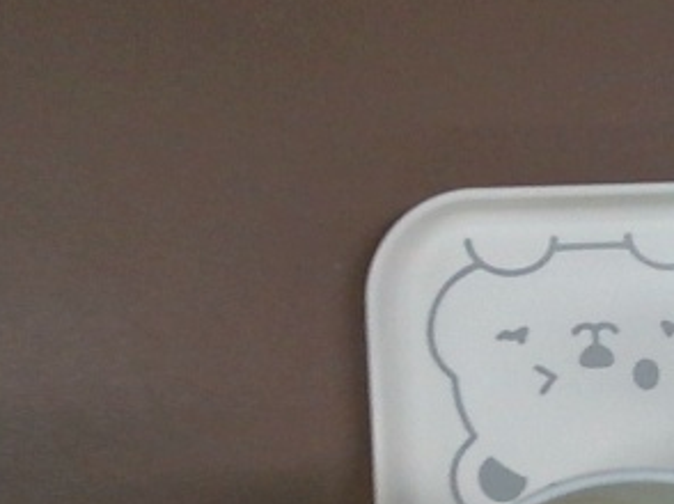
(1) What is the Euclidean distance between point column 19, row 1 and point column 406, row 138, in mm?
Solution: 127 mm
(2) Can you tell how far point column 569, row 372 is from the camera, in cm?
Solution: 26.7 cm
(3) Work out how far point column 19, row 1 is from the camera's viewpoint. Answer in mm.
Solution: 300 mm
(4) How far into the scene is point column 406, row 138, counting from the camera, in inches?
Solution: 11.2 in
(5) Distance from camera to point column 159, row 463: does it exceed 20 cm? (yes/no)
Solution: yes
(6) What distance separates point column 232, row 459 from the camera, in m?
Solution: 0.275 m
